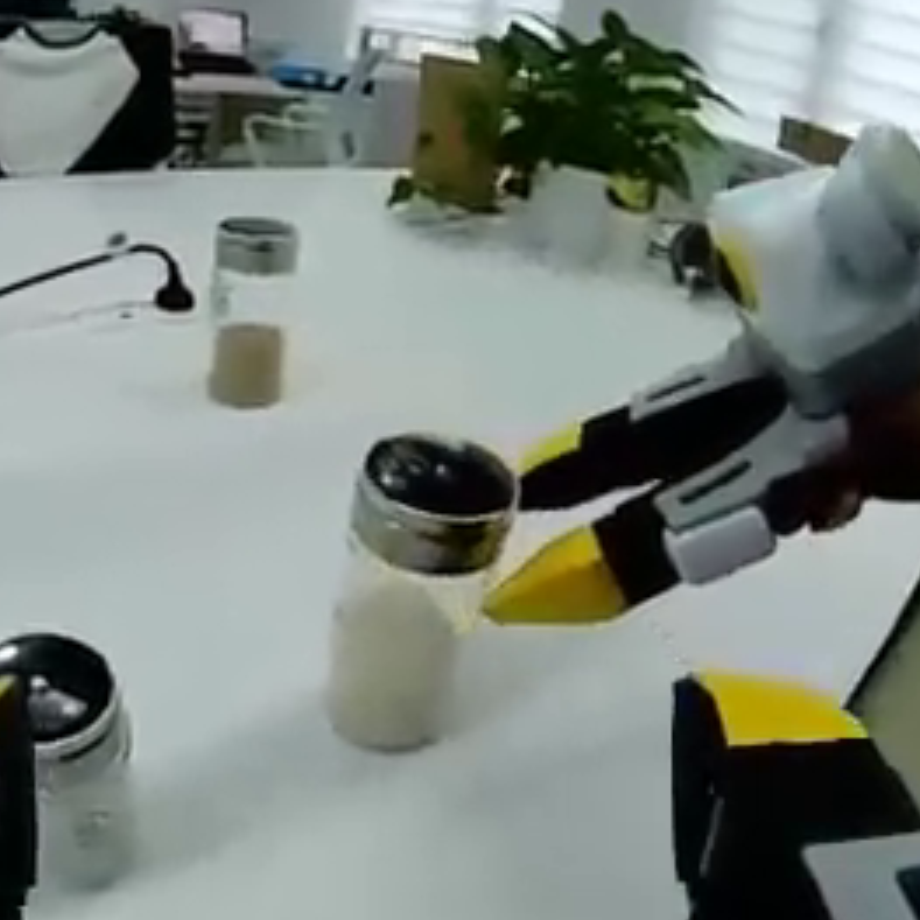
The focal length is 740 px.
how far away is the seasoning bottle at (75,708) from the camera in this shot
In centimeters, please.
16.7 cm.
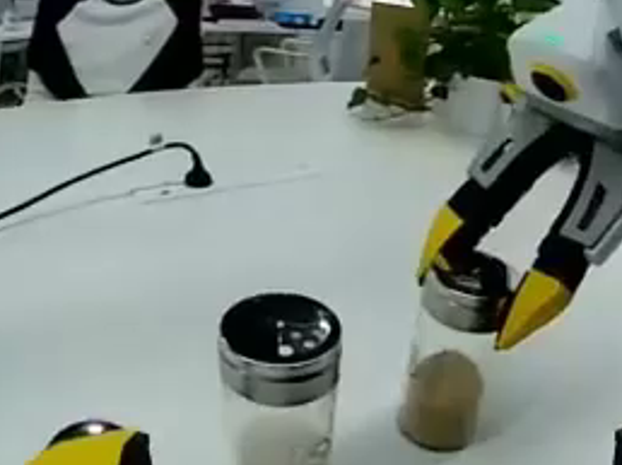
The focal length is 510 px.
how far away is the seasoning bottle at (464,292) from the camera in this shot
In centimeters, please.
26.6 cm.
